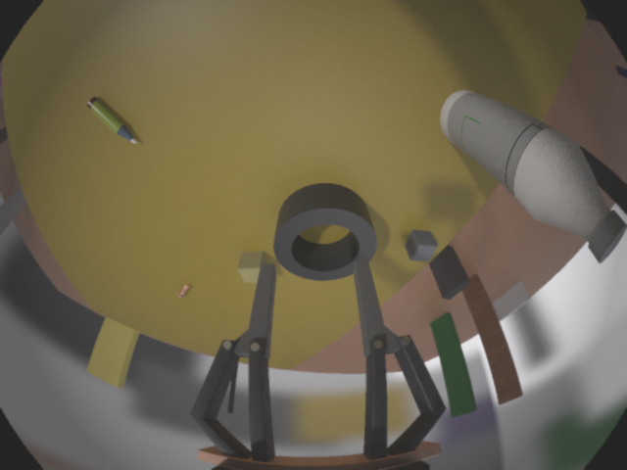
Input: please estimate depth for the bottle seen at (534, 166)
Options: 1.5 inches | 3.2 inches
Output: 3.2 inches
Input: What's the z-distance of the spot at (400, 62) from the camera?
Options: 9.3 inches | 5.9 inches | 3.7 inches | 2.4 inches
Output: 5.9 inches
Input: Is the marker seen at (110, 118) more distant from the camera than 2.5 inches?
Options: Yes | No
Output: Yes
Input: Would you say the spot at (148, 249) sits under 8 inches away from the camera?
Options: Yes | No
Output: No
Input: How far is the block seen at (251, 265) from me, looking through this camera?
Options: 5.0 inches | 17.8 inches | 11.6 inches | 7.6 inches
Output: 11.6 inches
Input: distance camera the spot at (258, 268)
Options: 21.4 inches | 11.5 inches
Output: 11.5 inches
Input: Estimate the distance between the camera and the spot at (122, 201).
Options: 30.5 inches | 5.4 inches | 9.6 inches | 17.1 inches
Output: 9.6 inches
Input: camera to the spot at (422, 211) distance pls
Options: 5.7 inches | 10.5 inches | 19.6 inches
Output: 10.5 inches
